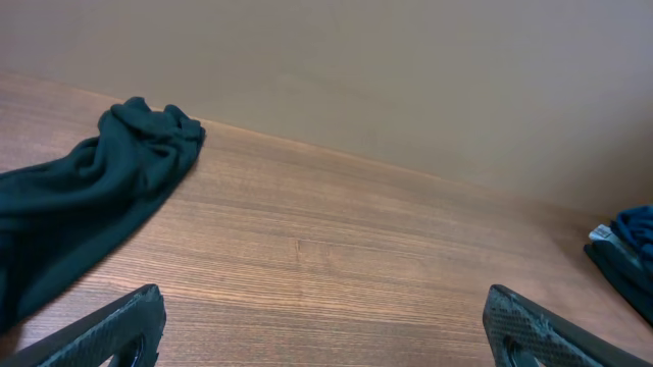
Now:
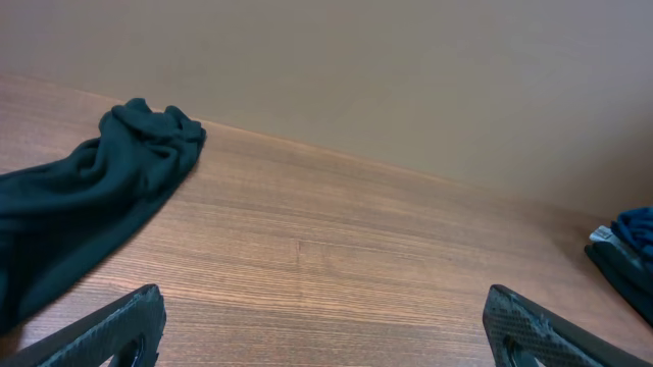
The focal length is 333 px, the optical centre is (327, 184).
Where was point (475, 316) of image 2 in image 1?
[476, 315]
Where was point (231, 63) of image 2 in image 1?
[230, 62]
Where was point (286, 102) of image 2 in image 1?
[285, 101]
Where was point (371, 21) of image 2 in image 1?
[371, 20]
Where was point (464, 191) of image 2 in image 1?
[464, 190]
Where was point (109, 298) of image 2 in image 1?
[108, 297]
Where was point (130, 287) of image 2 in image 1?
[129, 287]
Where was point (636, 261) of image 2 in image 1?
[635, 260]
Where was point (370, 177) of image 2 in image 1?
[370, 176]
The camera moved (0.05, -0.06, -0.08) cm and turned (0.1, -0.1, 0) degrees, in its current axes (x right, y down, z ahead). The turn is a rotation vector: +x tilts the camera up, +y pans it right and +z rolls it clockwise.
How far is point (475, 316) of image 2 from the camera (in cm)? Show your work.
In image 1: (476, 315)
Lens distortion: small
Without the rotation = (476, 315) rotated by (-0.1, 0.1, 0) degrees = (477, 316)
Parallax in x = 477 - 475 = 2 px, too small to triangulate
Estimated depth ≈ 37.7 cm
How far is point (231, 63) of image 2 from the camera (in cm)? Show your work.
In image 1: (230, 62)
Lens distortion: small
Without the rotation = (230, 62) rotated by (-0.1, 0.1, 0) degrees = (231, 63)
Parallax in x = 231 - 231 = 0 px, too small to triangulate
Estimated depth ≈ 53.7 cm
